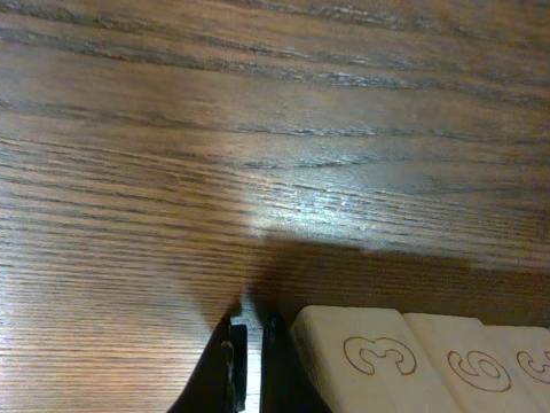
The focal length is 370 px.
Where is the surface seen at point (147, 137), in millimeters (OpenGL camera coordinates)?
(-21, 12, -61)

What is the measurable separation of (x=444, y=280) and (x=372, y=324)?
2.3cm

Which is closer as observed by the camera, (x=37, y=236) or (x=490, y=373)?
(x=37, y=236)

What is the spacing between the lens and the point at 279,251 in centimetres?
8.3

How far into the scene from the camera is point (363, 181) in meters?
0.077

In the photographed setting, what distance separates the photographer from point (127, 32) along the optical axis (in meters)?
0.051

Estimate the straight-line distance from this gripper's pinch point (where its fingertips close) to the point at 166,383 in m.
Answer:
0.029

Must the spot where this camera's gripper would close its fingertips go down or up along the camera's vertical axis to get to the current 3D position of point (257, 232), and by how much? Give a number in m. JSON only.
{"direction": "up", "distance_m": 0.028}

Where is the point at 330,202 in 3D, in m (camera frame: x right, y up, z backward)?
(0.011, 0.001, -0.078)

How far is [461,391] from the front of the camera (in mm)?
93

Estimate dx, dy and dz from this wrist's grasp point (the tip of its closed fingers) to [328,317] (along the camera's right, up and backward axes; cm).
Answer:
(2.3, 0.6, 0.0)

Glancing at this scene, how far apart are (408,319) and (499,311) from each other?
0.033 m

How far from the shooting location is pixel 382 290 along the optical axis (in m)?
0.100

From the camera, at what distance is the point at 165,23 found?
0.169 feet

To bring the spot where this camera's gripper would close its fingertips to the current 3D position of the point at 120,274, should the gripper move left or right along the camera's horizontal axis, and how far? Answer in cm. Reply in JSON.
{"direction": "left", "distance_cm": 2.3}

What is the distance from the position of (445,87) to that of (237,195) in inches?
1.65

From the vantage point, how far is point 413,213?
8.5 cm

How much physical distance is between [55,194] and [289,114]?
0.143ft

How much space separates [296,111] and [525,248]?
7.7 centimetres

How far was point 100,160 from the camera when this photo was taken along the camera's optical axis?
0.061 m

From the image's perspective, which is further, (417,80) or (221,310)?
(221,310)

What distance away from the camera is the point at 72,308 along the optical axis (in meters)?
0.079

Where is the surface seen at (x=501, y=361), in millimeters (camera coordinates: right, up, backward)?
(62, -43, -107)

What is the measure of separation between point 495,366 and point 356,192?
2.67 inches

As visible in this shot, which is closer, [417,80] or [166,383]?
[417,80]
